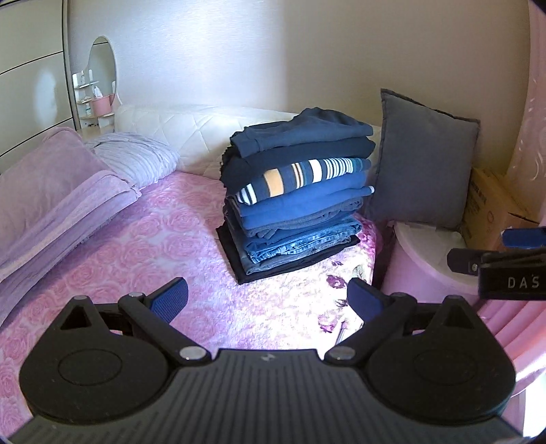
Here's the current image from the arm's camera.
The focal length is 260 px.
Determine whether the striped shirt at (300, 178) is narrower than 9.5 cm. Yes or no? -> Yes
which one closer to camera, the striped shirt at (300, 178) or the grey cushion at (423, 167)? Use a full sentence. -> When the striped shirt at (300, 178) and the grey cushion at (423, 167) are compared by distance to the camera, the closer is the striped shirt.
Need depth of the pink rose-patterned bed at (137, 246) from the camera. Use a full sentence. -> The pink rose-patterned bed at (137, 246) sits 76.5 cm from the camera.
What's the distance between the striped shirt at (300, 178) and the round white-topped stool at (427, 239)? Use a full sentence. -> Measured point to point, the striped shirt at (300, 178) and the round white-topped stool at (427, 239) are 56.2 cm apart.
